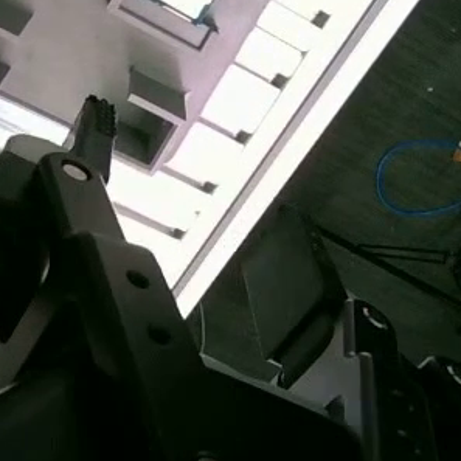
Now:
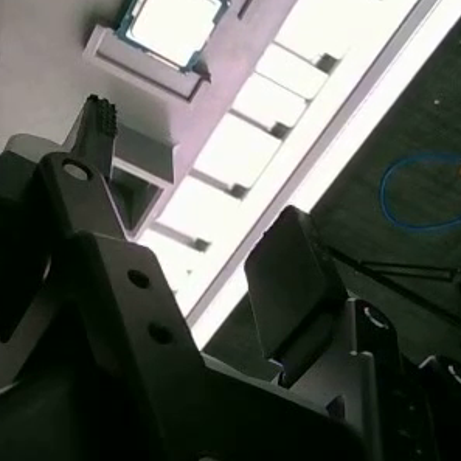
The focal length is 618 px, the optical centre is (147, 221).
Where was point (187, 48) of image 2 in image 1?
[198, 3]
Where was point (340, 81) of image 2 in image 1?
[332, 35]
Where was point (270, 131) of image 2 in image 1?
[271, 81]
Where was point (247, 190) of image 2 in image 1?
[250, 135]
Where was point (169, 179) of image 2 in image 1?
[183, 118]
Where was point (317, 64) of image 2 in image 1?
[312, 20]
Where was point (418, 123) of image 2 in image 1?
[412, 110]
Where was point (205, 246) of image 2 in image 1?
[212, 188]
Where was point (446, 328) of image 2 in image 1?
[440, 312]
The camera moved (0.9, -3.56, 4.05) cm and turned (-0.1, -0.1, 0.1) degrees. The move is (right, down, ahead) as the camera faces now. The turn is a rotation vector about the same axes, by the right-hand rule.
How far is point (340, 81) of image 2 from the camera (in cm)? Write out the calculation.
Match in image 1: (332, 35)
Lens distortion: small
Without the rotation = (332, 35) rotated by (0.1, 0.1, -0.1) degrees = (333, 33)
Disparity in y = 33 - 81 = -48 px
Pixels from centre = 33 - 221 = -188 px
Depth = (focal length * move down - pixels from centre * move ahead) / disparity = (618 * (-3.56) - (-188) * 4.05) / (-48) = (-2200.08 - (-761.4)) / (-48) = -1438.68 / (-48) = 30.0 cm
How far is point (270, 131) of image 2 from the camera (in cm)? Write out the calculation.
Match in image 1: (271, 81)
Lens distortion: small
Without the rotation = (271, 81) rotated by (0.1, 0.1, -0.1) degrees = (272, 80)
Disparity in y = 80 - 131 = -51 px
Pixels from centre = 80 - 221 = -141 px
Depth = (focal length * move down - pixels from centre * move ahead) / disparity = (618 * (-3.56) - (-141) * 4.05) / (-51) = (-2200.08 - (-571.05)) / (-51) = -1629.03 / (-51) = 31.9 cm
